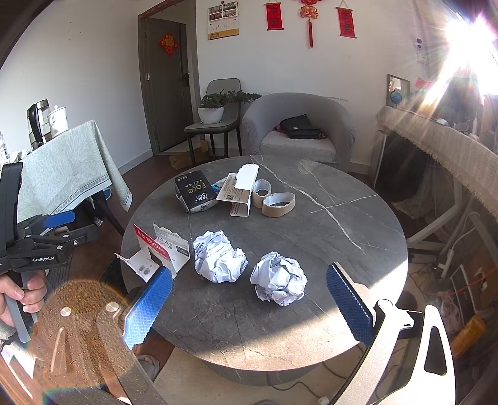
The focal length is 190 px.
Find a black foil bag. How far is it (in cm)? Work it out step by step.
Pixel: (194, 193)
Endpoints: (179, 200), (209, 182)
Span in the image = sqrt((209 - 179)^2 + (200 - 182)^2) = 35 px
Physical span: about 5.8 cm
Depth = focal length * physical span / span in the image = 190 * 5.8 / 35 = 31.5 cm
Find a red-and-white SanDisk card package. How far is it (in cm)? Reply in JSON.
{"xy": [155, 249], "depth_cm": 20.4}
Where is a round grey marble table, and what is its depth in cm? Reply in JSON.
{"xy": [342, 249], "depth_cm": 23.0}
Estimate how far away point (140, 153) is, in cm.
209.4
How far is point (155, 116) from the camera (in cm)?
208.9
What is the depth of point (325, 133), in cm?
121.1
